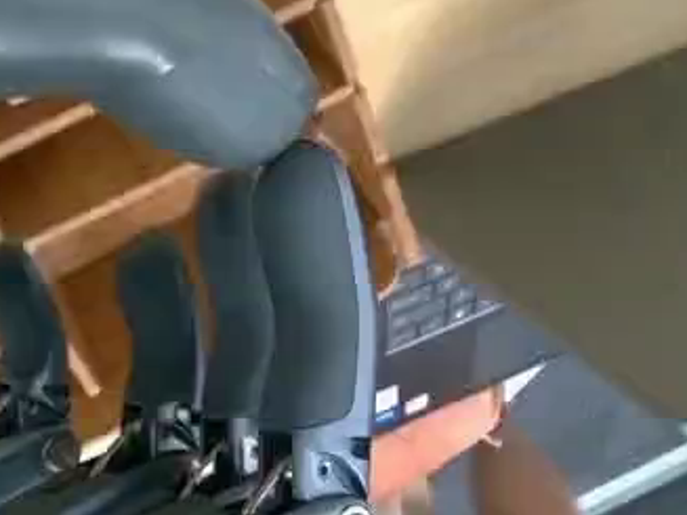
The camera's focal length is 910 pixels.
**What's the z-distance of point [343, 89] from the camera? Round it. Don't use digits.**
ten inches

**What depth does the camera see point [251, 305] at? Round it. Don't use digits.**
six inches

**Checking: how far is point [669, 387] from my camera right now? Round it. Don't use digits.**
ten inches

